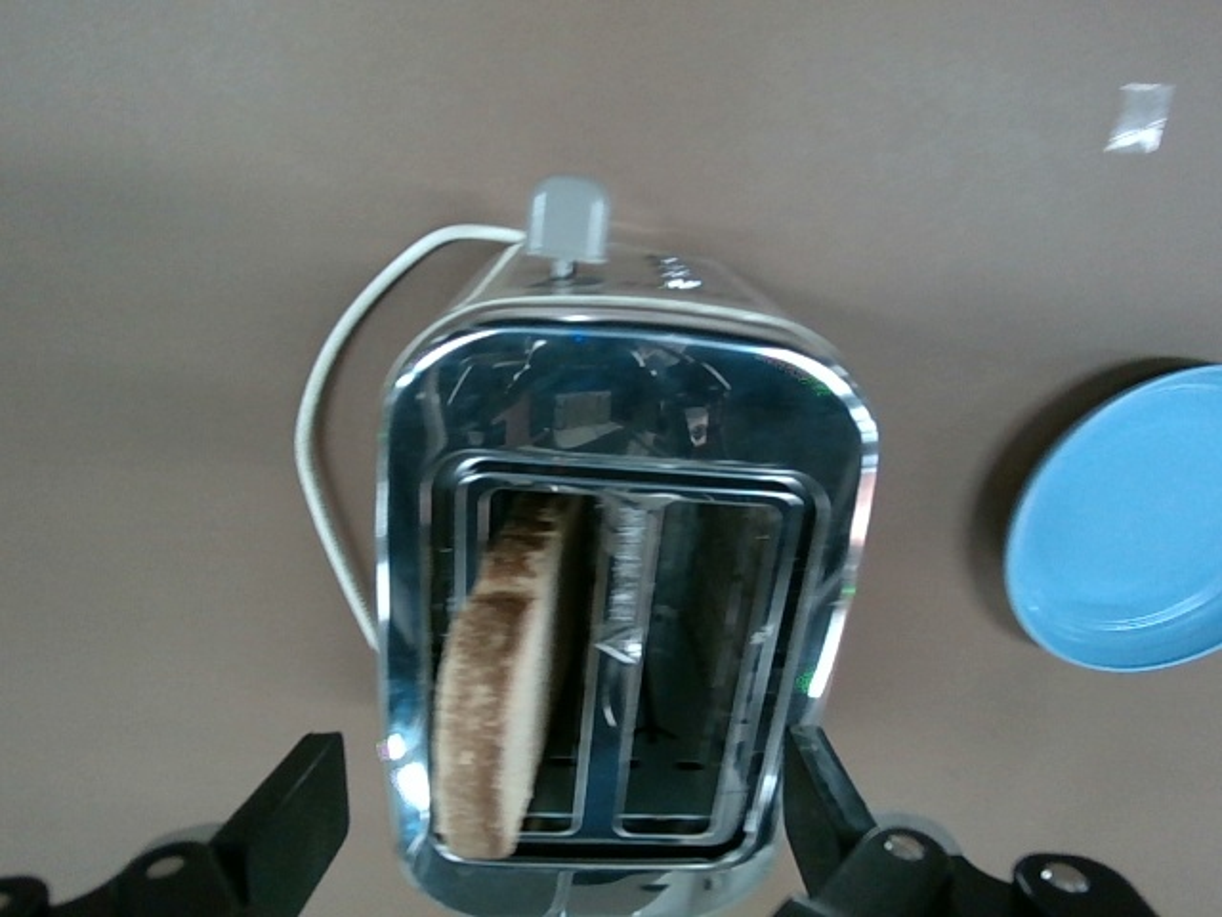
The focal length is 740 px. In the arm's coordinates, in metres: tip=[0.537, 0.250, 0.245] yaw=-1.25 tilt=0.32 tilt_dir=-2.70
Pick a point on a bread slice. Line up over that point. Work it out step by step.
Bread slice: pixel (506, 648)
Going straight down, the gripper lands at: (574, 557)
Offset right in the picture ≈ -0.018 m
Offset up in the picture ≈ -0.003 m
Picture right, in the arm's axes = (cos(yaw), sin(yaw)) = (cos(-1.25), sin(-1.25)) = (0.315, -0.949)
Picture up, in the arm's axes = (-sin(yaw), cos(yaw)) = (0.949, 0.315)
Move = offset right · picture right + offset up · picture up = -0.018 · (0.315, -0.949) + (-0.003) · (0.949, 0.315) = (-0.009, 0.016) m
Goal = tip + move = (0.537, 0.250) + (-0.009, 0.016) = (0.528, 0.266) m
Distance to move = √((-0.009)² + 0.016²) = 0.018 m
Lined up to begin with (within 0.02 m)? 0.018 < 0.02, so yes
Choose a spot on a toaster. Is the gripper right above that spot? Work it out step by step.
Toaster: pixel (621, 377)
Going straight down, the gripper lands at: (574, 557)
Offset right in the picture ≈ 0.016 m
Offset up in the picture ≈ 0.064 m
Picture right, in the arm's axes = (cos(yaw), sin(yaw)) = (cos(-1.25), sin(-1.25)) = (0.315, -0.949)
Picture up, in the arm's axes = (-sin(yaw), cos(yaw)) = (0.949, 0.315)
Move = offset right · picture right + offset up · picture up = 0.016 · (0.315, -0.949) + 0.064 · (0.949, 0.315) = (0.066, 0.005) m
Goal = tip + move = (0.537, 0.250) + (0.066, 0.005) = (0.603, 0.255) m
Distance to move = √(0.066² + 0.005²) = 0.066 m
Lined up (within 0.02 m)? 0.066 ≥ 0.02, so no
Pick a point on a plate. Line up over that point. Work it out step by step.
Plate: pixel (1114, 543)
Going straight down, the gripper lands at: (574, 557)
Offset right in the picture ≈ 0.320 m
Offset up in the picture ≈ -0.101 m
Picture right, in the arm's axes = (cos(yaw), sin(yaw)) = (cos(-1.25), sin(-1.25)) = (0.315, -0.949)
Picture up, in the arm's axes = (-sin(yaw), cos(yaw)) = (0.949, 0.315)
Move = offset right · picture right + offset up · picture up = 0.320 · (0.315, -0.949) + (-0.101) · (0.949, 0.315) = (0.005, -0.335) m
Goal = tip + move = (0.537, 0.250) + (0.005, -0.335) = (0.542, -0.085) m
Distance to move = √(0.005² + (-0.335)²) = 0.335 m
Lined up to begin with (within 0.02 m)? 0.335 ≥ 0.02, so no
